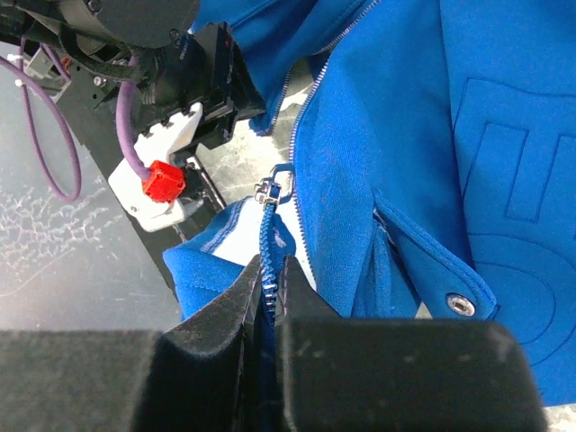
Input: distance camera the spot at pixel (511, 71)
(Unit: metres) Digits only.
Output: 0.251
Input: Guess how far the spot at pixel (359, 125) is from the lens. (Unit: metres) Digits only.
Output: 0.216
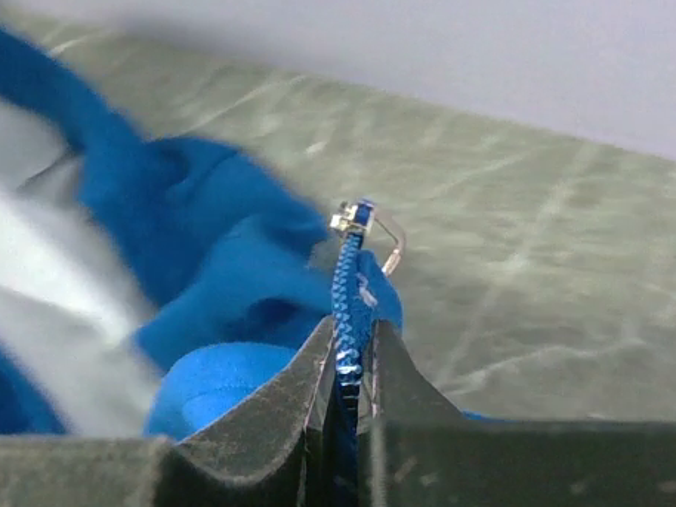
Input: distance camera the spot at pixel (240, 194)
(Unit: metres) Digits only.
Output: 0.629
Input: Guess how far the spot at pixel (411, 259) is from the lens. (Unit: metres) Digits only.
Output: 0.613
